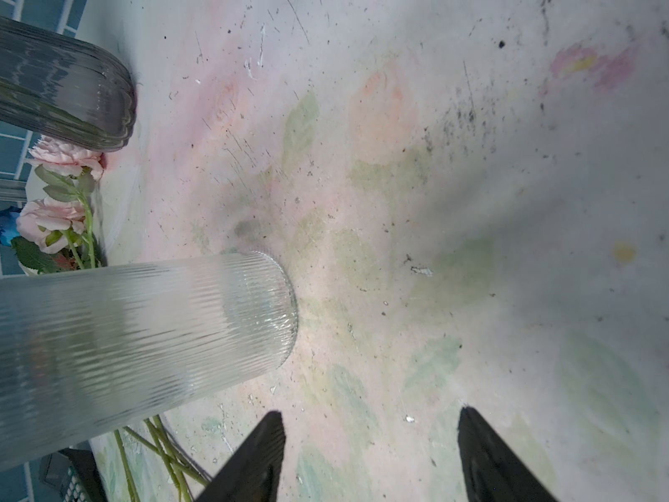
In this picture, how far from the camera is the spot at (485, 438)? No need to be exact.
Around 7cm

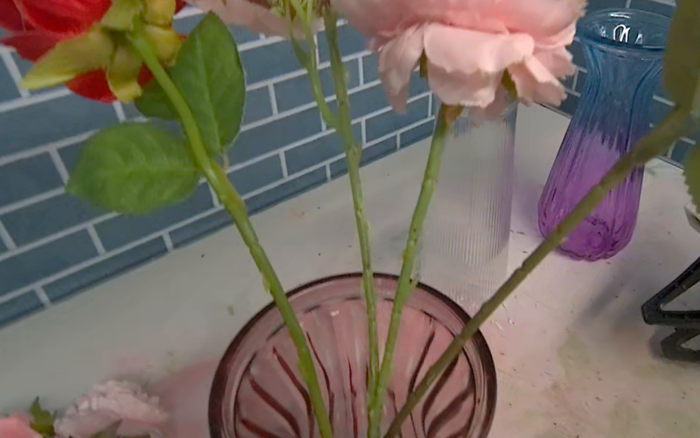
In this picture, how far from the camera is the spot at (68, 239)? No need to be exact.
Around 55cm

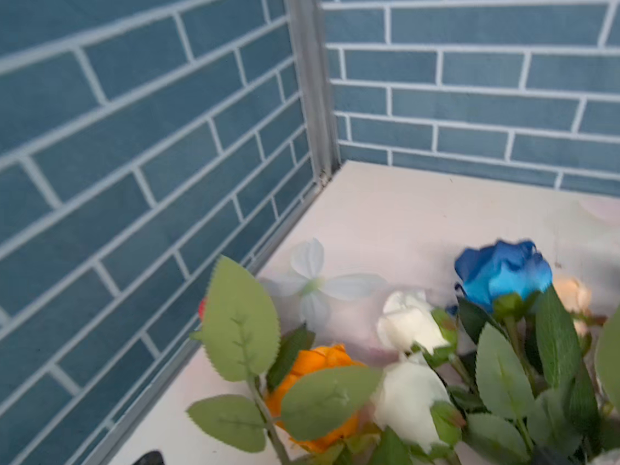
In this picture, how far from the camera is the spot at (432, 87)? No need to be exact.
Around 44cm

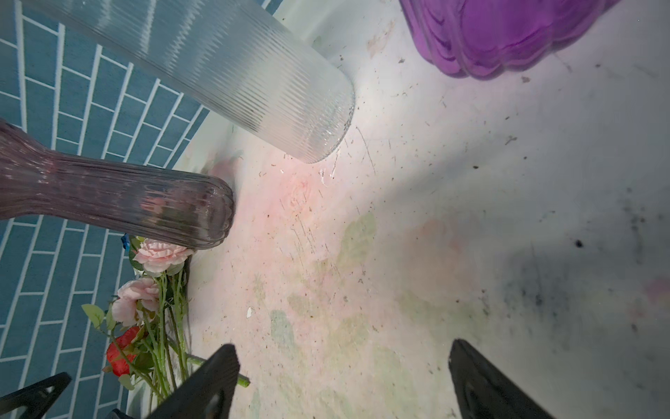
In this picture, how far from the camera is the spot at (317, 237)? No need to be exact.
Around 22cm

